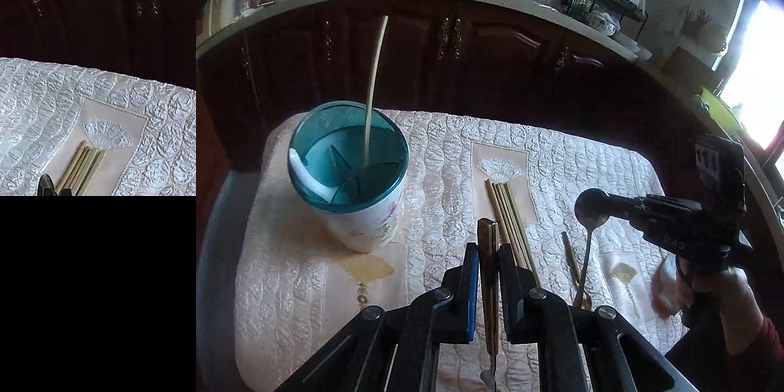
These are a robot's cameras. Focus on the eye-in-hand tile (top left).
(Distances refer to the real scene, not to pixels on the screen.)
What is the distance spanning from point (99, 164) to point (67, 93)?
12.7 cm

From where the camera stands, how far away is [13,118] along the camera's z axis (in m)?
0.361

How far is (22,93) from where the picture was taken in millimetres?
377

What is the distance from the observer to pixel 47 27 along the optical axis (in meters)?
0.880

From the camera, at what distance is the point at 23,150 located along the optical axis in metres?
0.302

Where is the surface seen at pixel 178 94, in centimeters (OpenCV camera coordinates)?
(10.7, -0.8, 27.8)

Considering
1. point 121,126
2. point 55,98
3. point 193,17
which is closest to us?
point 121,126

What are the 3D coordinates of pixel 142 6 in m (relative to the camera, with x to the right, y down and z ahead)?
(0.158, -0.307, 0.675)

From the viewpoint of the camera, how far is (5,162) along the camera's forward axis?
0.948 ft

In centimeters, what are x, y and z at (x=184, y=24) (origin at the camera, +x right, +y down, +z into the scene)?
(29.0, -24.7, 65.2)

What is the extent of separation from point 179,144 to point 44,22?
2.579ft

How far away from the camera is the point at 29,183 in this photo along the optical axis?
25.5 centimetres

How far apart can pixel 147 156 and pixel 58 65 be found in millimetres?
219

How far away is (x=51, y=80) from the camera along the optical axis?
358 millimetres

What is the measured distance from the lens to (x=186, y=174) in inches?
9.31

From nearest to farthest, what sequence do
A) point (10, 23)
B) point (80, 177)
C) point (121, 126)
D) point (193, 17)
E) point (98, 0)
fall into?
point (80, 177)
point (121, 126)
point (193, 17)
point (98, 0)
point (10, 23)

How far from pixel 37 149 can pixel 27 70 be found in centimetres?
16.4

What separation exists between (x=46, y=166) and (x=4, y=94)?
0.186 metres

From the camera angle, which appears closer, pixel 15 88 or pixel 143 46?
pixel 15 88

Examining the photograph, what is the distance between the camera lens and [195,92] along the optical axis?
0.912 feet

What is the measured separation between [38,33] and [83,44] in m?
0.217

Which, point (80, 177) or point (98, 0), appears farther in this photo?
point (98, 0)
